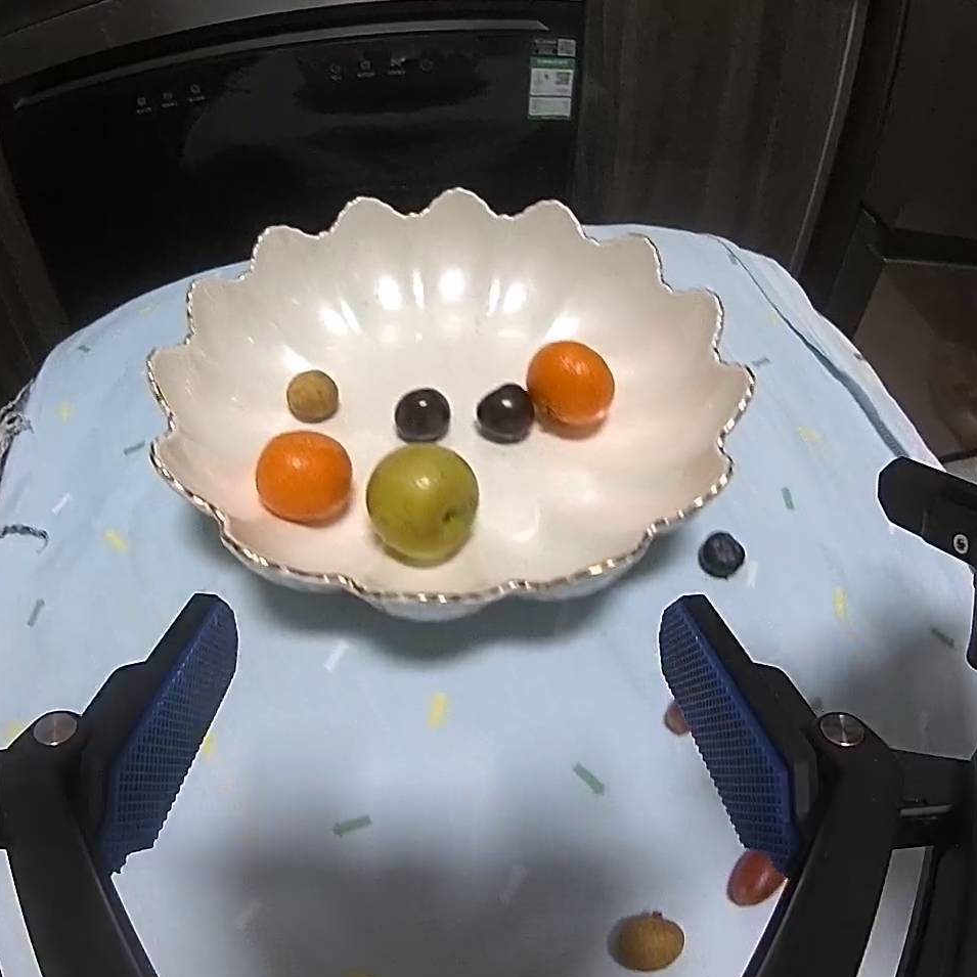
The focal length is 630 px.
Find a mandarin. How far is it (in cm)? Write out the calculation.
Pixel: (304, 470)
Opposite edges: (255, 477), (352, 477)
Apparent span = 352 − 255 = 97 px
Physical span ≈ 4.3 cm
Depth = focal length × physical span / apparent span = 630 × 4.3 / 97 = 27.9 cm
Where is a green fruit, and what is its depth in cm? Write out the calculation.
Pixel: (424, 488)
Opposite edges: (409, 560), (432, 444)
Apparent span = √((432 − 409)² + (560 − 444)²) = 118 px
Physical span ≈ 4.9 cm
Depth = focal length × physical span / apparent span = 630 × 4.9 / 118 = 26.2 cm
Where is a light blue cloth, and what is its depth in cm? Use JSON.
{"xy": [446, 931], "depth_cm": 17.0}
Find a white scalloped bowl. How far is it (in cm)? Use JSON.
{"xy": [446, 299], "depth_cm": 38.9}
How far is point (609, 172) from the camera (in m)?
0.604
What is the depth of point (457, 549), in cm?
27.7
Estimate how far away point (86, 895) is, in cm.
4.3
